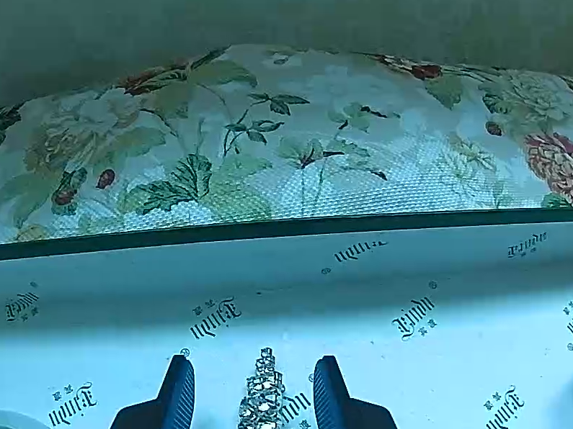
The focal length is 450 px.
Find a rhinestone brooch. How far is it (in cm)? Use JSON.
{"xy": [261, 425], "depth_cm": 12.7}
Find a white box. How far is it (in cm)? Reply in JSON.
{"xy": [397, 257], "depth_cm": 15.0}
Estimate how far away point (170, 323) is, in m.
0.155
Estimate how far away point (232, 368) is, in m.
0.146
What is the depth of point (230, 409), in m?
0.138
